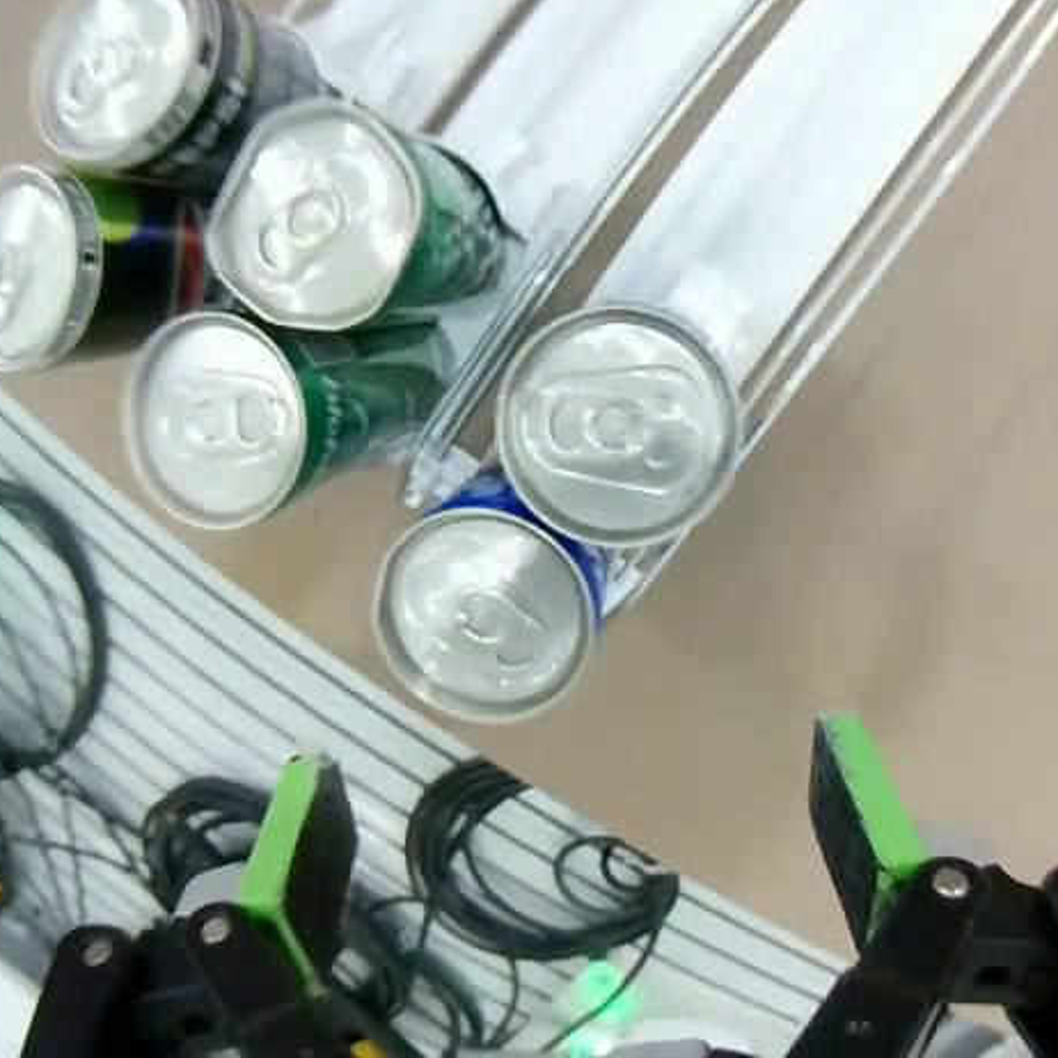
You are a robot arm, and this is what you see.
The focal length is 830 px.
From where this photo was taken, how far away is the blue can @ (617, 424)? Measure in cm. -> Looks like 16.5 centimeters.
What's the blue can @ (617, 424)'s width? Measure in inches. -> Something like 2.0 inches.
